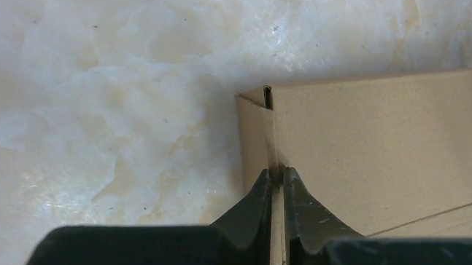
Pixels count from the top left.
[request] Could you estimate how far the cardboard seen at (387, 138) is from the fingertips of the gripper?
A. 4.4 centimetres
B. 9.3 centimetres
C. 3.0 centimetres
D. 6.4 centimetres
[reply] D. 6.4 centimetres
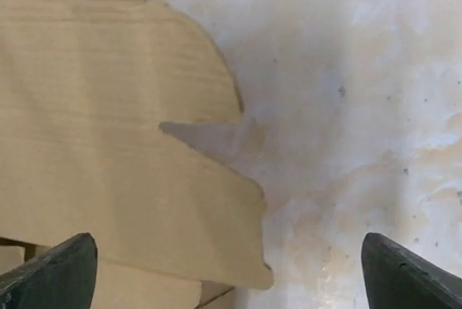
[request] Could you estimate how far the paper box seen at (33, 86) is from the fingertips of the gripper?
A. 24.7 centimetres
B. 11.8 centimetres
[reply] B. 11.8 centimetres
